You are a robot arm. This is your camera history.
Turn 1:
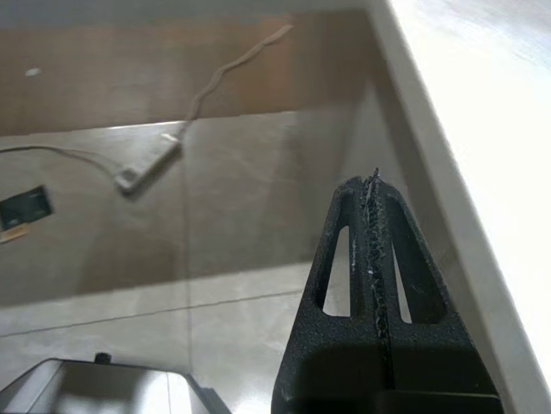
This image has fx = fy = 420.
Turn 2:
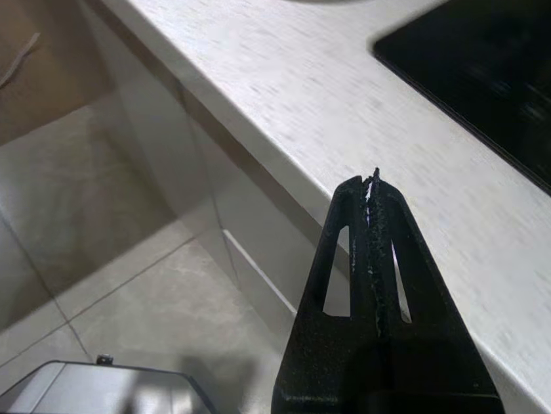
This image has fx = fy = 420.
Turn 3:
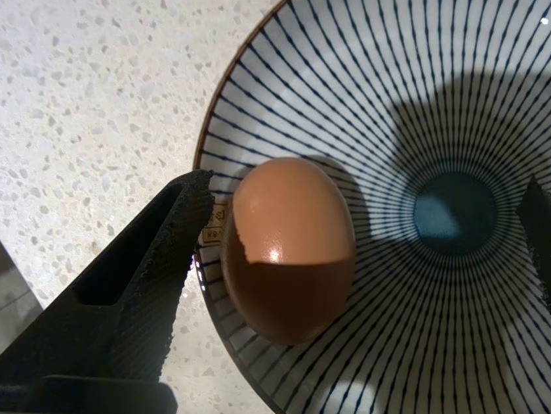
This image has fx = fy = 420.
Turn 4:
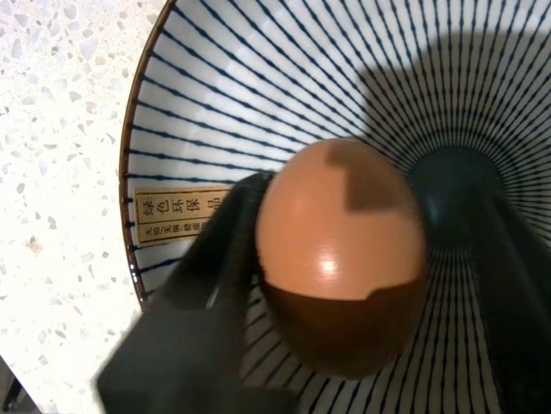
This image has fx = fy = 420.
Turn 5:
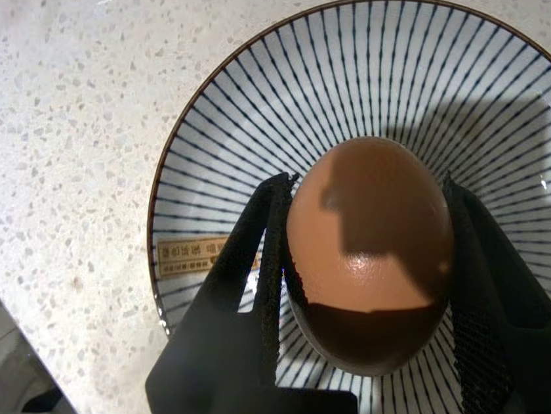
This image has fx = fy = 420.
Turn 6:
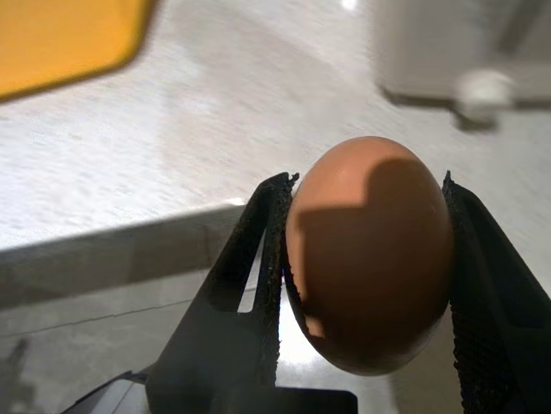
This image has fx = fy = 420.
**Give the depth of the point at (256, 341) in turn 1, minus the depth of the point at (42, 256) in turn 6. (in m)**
0.734 m

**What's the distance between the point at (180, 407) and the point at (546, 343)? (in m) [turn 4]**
0.062 m

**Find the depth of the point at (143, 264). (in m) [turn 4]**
0.113 m

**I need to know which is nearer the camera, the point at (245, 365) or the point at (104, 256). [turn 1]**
The point at (245, 365)

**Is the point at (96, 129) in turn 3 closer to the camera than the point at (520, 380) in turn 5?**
Nope

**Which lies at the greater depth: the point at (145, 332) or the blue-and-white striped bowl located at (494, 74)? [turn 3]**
The blue-and-white striped bowl located at (494, 74)

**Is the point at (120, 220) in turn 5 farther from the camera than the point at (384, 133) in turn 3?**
Yep

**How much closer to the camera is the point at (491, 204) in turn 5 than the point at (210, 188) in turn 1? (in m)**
1.083 m

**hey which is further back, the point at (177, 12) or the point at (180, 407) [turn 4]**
The point at (177, 12)

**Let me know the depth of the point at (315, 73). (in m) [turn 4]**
0.124 m

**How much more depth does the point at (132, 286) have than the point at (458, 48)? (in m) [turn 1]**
0.803 m

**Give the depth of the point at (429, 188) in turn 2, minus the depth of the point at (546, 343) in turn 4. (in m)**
0.173 m

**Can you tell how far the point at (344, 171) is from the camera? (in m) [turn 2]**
0.250 m

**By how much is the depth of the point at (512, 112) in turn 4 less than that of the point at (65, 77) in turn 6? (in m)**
0.203 m

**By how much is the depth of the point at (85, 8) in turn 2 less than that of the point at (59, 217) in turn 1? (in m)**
0.664 m

